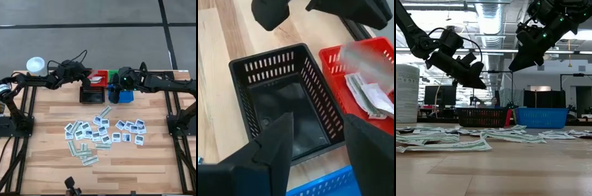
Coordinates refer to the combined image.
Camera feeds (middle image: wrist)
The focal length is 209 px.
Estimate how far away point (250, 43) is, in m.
0.370
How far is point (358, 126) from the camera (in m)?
0.088
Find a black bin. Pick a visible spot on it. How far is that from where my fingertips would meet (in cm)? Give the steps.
Where the fingertips would meet: at (319, 120), depth ≈ 10.9 cm
Black bin: at (280, 98), depth ≈ 31.4 cm
Forward = object depth − fingertip depth = 31.4 − 10.9 = 20.5 cm
Right of the fingertips ≈ -3.9 cm
Down from the fingertips ≈ 0.1 cm
Straight-line distance = √(forward² + right² + down²) = √(20.5² + (-3.9)² + 0.1²) = 20.9 cm
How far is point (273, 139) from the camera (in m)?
0.074
